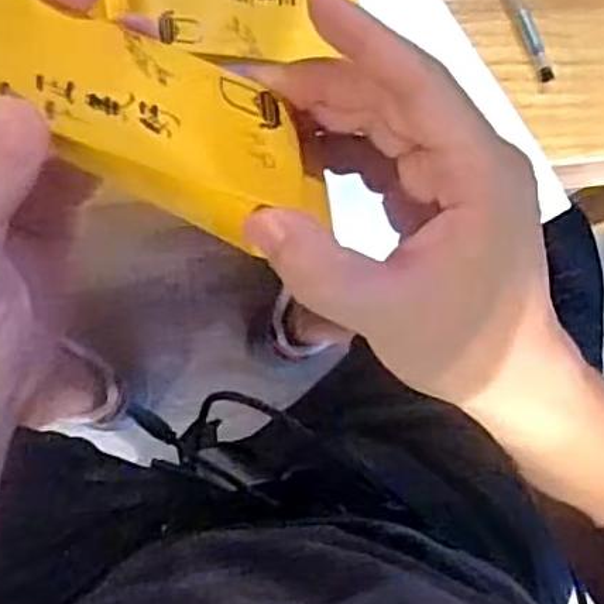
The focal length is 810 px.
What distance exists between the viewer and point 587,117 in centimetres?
50.3

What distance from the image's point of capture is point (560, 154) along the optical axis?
1.634 ft

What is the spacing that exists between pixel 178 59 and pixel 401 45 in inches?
2.74

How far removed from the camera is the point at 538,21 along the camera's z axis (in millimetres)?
492

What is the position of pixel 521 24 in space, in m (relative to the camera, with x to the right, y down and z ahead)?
(0.132, -0.167, 0.487)

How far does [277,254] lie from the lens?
0.25 metres

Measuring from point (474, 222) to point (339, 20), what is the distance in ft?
0.25

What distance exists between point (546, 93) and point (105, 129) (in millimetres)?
342

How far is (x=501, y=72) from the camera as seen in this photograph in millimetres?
483

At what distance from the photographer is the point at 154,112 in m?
0.24

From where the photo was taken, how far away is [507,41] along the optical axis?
1.597 feet

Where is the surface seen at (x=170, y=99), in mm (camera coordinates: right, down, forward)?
(-39, -61, 246)

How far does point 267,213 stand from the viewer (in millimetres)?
250

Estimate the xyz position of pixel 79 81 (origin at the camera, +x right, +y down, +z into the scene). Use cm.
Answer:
(-6.3, -6.3, 23.3)

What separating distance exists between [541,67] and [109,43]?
0.32m

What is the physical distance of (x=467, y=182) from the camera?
251mm
